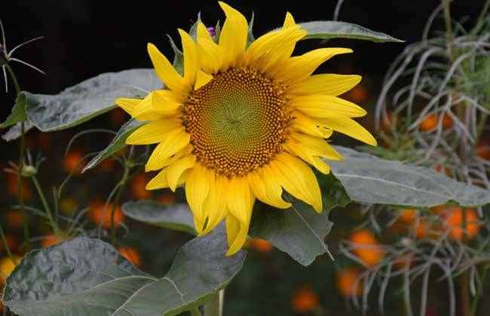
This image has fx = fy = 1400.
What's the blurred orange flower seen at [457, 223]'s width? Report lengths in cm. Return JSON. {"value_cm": 4.3}
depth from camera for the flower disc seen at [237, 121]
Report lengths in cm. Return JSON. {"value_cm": 99.3}
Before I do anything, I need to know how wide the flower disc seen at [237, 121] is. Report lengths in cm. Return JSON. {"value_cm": 7.5}
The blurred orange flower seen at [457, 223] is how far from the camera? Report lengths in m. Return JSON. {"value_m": 1.572}
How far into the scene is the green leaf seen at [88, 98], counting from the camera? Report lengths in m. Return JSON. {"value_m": 1.080}
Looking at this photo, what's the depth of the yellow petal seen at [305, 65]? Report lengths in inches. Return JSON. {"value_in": 38.6}
